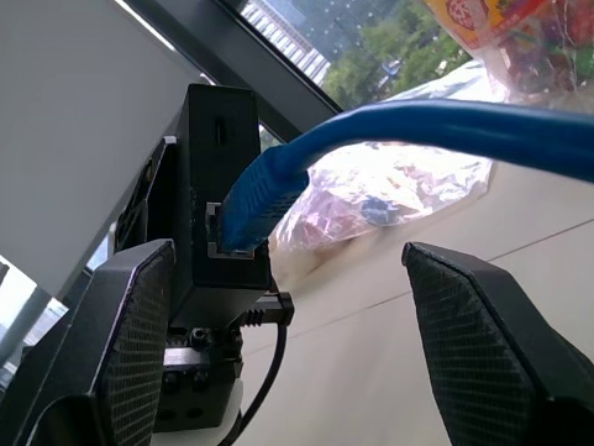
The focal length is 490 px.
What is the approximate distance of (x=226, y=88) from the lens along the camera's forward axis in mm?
140

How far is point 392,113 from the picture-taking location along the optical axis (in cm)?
6.8

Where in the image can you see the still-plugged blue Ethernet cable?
[445, 130]

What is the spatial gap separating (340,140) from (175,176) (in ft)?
0.244

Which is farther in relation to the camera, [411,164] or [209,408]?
[411,164]

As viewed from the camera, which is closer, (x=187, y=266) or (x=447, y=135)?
(x=447, y=135)

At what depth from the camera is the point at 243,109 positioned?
0.456 feet

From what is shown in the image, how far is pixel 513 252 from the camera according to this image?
347 millimetres

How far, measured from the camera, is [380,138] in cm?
7.1

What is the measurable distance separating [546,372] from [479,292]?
0.016 meters

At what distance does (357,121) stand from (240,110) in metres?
0.071

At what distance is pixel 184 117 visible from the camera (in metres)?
0.139

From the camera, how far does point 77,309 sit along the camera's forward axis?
67 millimetres

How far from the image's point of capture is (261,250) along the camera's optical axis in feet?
0.409

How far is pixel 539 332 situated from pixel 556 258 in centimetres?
26.7

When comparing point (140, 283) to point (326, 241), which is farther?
point (326, 241)

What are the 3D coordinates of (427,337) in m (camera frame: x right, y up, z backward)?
(0.025, -0.022, -0.095)

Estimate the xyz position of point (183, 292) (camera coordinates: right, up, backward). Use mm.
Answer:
(-30, -18, -125)
